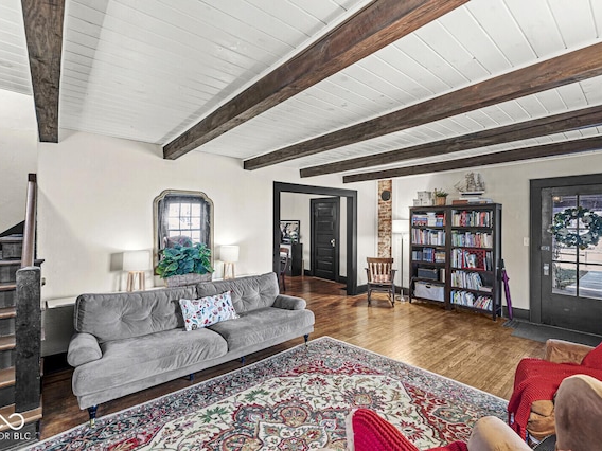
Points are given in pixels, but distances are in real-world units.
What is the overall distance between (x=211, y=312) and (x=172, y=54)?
2515mm

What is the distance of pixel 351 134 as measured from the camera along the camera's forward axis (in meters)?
3.26

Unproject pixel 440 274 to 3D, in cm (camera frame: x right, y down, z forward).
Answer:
(248, 87, 569)

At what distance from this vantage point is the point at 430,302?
5901 mm

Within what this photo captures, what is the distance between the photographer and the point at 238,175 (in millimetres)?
4923

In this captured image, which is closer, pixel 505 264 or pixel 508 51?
pixel 508 51

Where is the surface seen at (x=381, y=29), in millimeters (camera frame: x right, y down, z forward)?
(346, -846, 1384)

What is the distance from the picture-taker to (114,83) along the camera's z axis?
2.37 meters

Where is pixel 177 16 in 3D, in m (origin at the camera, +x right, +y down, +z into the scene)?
(-0.60, -1.03, 1.60)

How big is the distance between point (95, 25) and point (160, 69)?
19.2 inches

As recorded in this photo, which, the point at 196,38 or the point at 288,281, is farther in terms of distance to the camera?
the point at 288,281

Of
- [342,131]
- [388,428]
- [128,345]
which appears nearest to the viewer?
[388,428]

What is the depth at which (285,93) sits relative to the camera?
2.07 meters

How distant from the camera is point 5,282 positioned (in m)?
2.87

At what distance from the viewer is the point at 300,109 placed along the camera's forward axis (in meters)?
2.86

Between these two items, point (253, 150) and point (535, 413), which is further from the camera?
point (253, 150)

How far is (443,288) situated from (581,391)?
4.82 metres

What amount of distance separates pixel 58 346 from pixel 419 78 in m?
4.19

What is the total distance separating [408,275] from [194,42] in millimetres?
5761

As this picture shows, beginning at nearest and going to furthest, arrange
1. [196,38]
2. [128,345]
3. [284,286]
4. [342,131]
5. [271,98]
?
[196,38] → [271,98] → [128,345] → [342,131] → [284,286]

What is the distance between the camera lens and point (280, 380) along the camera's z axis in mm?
3011

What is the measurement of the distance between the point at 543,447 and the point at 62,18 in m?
3.58

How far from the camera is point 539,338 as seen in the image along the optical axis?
13.6 ft
